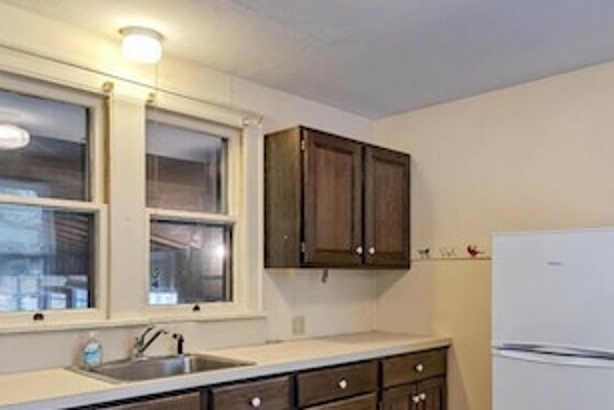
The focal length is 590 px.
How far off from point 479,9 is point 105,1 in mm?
1492

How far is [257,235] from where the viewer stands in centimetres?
339

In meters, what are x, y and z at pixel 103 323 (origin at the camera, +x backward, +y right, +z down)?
(-2.71, -0.91, 0.54)

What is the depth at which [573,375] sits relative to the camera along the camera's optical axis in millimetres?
2231

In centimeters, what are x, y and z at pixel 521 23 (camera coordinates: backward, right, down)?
(-257, 93, -77)

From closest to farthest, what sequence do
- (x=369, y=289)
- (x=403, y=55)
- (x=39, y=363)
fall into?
1. (x=39, y=363)
2. (x=403, y=55)
3. (x=369, y=289)

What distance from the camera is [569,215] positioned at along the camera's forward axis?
3.08 m

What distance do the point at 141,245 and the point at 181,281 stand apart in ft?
1.16

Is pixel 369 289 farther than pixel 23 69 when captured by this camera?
Yes

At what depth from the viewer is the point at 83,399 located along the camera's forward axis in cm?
202

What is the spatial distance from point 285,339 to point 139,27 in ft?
5.90

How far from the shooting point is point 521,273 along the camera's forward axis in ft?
8.08

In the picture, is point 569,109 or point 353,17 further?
point 569,109

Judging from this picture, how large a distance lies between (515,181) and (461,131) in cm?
50

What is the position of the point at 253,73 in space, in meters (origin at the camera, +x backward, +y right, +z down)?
(-3.31, -0.27, -0.69)

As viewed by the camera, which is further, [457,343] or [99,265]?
[457,343]

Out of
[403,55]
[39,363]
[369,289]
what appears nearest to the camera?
[39,363]

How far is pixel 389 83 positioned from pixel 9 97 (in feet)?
6.13

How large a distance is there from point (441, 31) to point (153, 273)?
1.81m

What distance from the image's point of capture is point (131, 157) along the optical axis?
2916 mm

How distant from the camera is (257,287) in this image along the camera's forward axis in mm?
3334

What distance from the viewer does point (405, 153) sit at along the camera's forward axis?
390cm

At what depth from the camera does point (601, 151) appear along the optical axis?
2.99 metres
